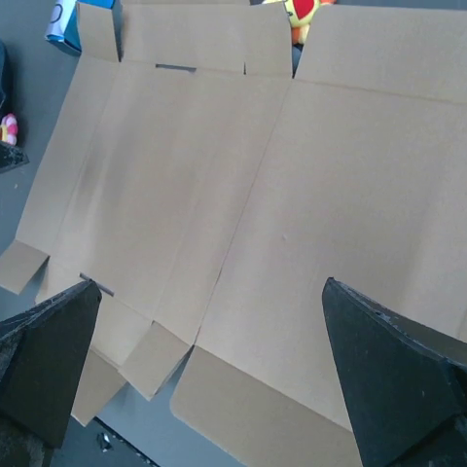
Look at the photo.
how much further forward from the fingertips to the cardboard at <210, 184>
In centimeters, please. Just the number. 19.6
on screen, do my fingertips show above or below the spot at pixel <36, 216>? below
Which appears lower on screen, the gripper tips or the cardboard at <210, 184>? the gripper tips
